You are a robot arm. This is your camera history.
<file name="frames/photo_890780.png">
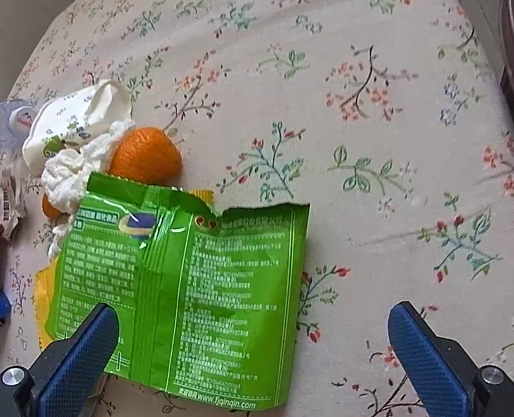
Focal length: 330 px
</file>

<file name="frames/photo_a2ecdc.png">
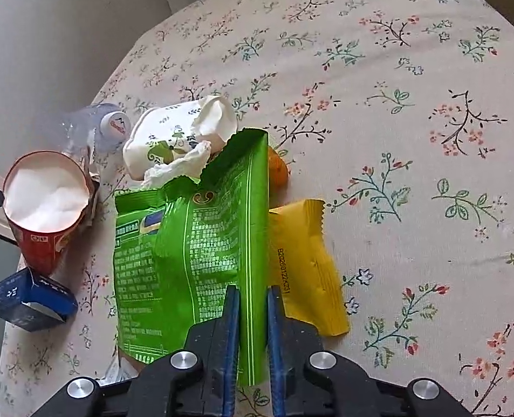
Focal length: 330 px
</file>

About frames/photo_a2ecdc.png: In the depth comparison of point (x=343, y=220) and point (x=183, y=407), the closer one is point (x=183, y=407).
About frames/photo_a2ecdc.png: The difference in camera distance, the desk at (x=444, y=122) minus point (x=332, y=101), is -0.050 m.
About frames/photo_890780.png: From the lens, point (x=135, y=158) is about 0.179 m away.
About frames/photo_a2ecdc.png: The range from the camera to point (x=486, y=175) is 0.159 m.
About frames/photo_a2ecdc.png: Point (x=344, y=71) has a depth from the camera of 0.239 m.
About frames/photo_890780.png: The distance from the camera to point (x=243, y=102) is 0.202 m.
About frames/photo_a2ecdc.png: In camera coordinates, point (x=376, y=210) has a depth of 0.187 m.
